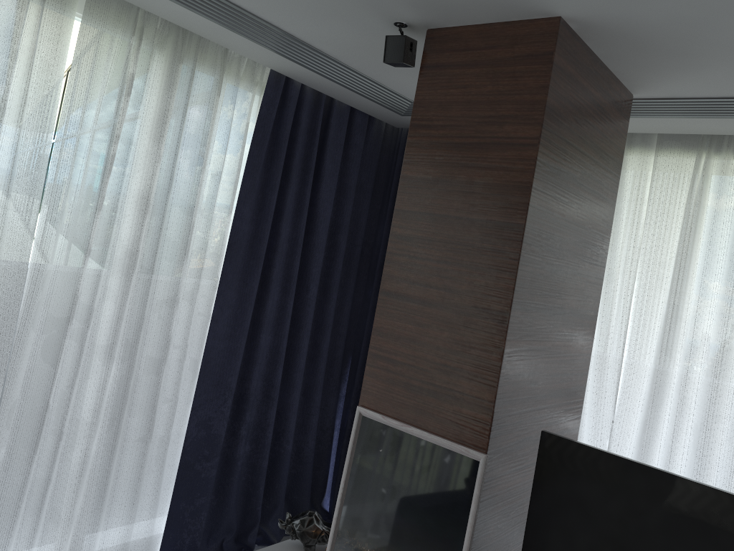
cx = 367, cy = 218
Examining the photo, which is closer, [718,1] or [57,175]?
[718,1]

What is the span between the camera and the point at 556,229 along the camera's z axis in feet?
6.90

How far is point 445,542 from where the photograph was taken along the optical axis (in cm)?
189

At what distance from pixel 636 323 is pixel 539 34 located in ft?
5.68

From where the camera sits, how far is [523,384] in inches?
80.0

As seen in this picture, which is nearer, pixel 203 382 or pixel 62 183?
pixel 62 183

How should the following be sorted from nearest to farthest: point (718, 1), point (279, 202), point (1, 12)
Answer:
1. point (718, 1)
2. point (1, 12)
3. point (279, 202)

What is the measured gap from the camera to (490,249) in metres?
1.97

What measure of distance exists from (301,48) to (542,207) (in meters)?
1.34

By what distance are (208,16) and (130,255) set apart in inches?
41.9

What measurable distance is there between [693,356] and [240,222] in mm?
2247

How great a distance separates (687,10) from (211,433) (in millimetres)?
2752

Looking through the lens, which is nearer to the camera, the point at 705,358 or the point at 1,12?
the point at 1,12

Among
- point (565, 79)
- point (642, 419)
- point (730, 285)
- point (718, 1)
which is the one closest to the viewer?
point (718, 1)

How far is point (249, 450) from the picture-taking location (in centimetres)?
344

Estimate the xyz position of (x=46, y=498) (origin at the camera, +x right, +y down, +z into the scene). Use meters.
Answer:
(-1.31, 1.14, 2.58)

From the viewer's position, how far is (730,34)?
6.12ft

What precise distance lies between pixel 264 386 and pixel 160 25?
1915 mm

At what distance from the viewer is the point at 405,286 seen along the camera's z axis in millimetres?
2148

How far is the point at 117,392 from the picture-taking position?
110 inches

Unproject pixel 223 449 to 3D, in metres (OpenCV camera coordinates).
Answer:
(-0.76, 1.22, 3.34)

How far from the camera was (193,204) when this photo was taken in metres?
2.94

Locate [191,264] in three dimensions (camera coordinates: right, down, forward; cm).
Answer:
(-85, 22, 305)
